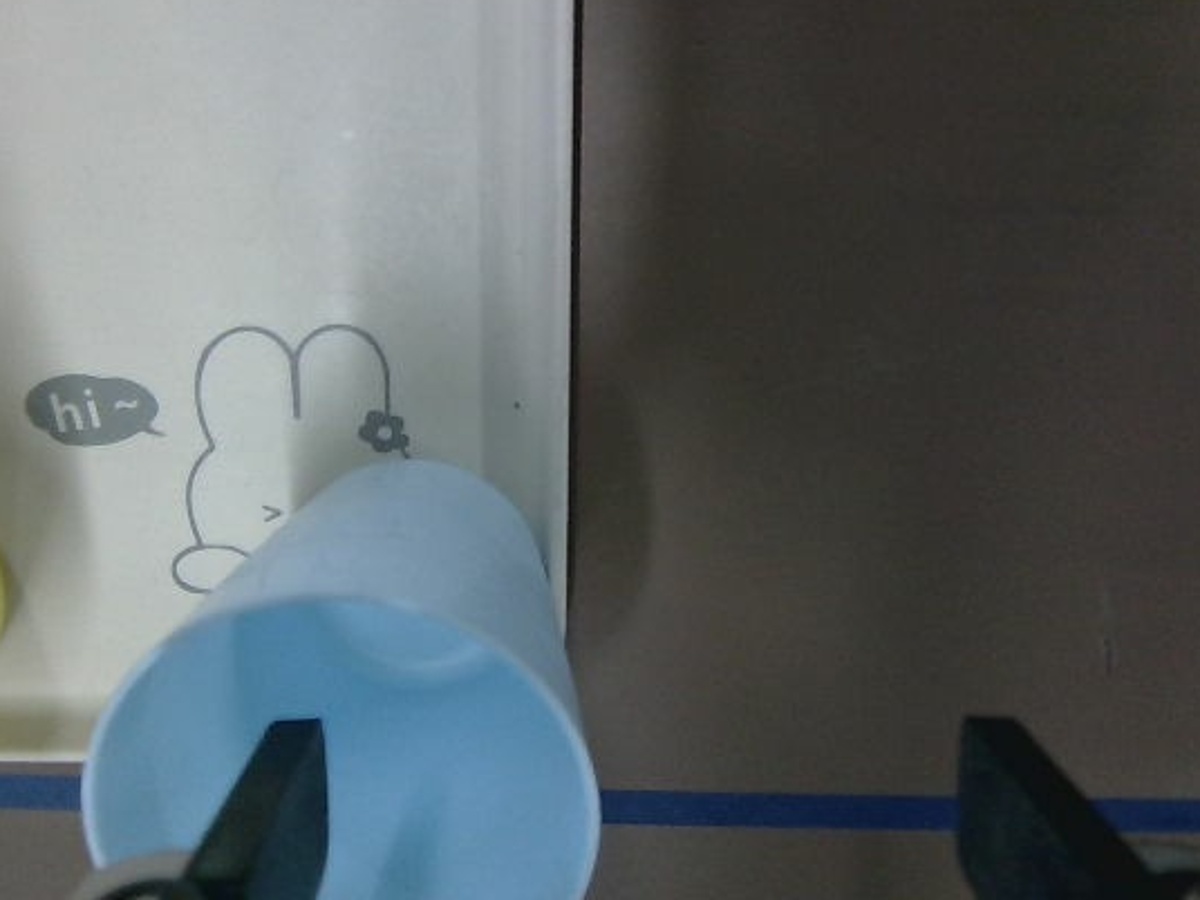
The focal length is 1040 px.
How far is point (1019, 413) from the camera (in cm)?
22.9
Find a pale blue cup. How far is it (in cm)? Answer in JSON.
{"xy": [489, 804], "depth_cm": 19.4}
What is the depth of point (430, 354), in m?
0.222
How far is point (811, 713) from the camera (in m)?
0.248
